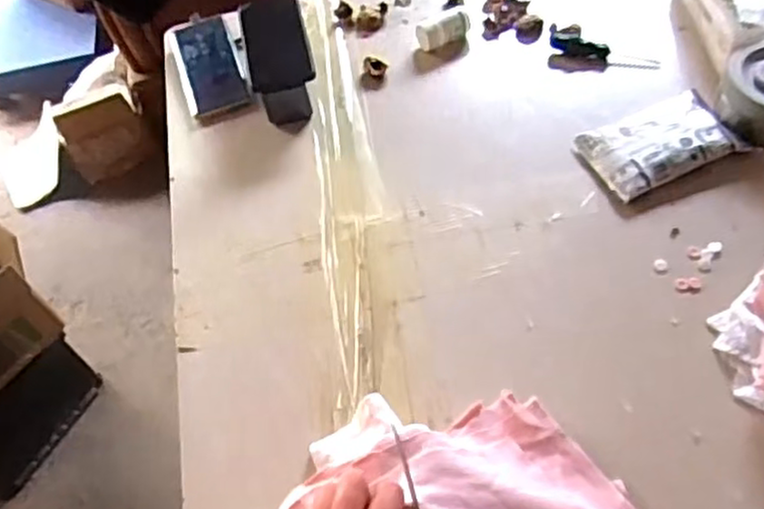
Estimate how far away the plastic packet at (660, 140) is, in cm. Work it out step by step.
Edge pixels: (572, 148), (748, 148)
Real span ≈ 17.7 cm
Apparent span = 748 - 572 = 176 px
Focal length ≈ 720 px
Depth = focal length · real span / apparent span = 720 · 17.7 / 176 = 72.4 cm
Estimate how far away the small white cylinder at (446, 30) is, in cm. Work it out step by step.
Edge pixels: (417, 40), (469, 19)
Real span ≈ 6.7 cm
Apparent span = √((469 - 417)² + (40 - 19)²) = 56 px
Depth = focal length · real span / apparent span = 720 · 6.7 / 56 = 86.1 cm
